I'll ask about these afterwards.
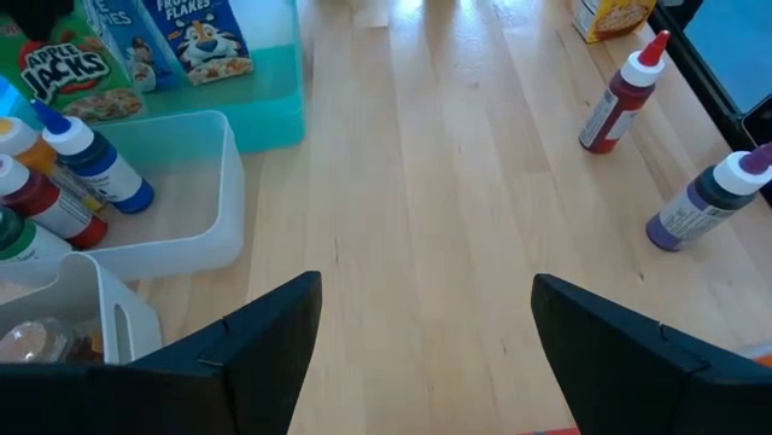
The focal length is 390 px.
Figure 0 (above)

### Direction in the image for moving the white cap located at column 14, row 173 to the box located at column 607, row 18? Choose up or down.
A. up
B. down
A

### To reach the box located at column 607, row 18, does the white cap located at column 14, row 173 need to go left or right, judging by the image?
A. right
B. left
A

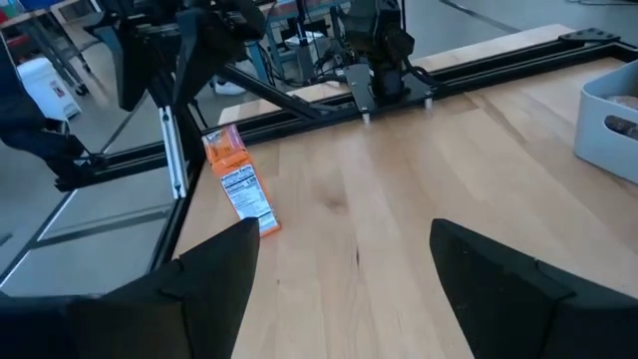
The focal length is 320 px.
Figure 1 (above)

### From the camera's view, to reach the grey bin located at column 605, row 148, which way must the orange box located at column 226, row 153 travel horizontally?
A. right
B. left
A

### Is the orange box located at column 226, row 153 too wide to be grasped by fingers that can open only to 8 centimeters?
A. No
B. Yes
A

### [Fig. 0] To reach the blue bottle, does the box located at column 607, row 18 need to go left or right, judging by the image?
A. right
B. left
B

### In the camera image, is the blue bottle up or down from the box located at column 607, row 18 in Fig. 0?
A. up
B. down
B

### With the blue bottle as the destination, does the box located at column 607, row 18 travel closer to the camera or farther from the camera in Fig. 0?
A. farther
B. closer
B

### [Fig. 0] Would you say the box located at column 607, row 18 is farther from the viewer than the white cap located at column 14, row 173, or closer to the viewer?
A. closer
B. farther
B

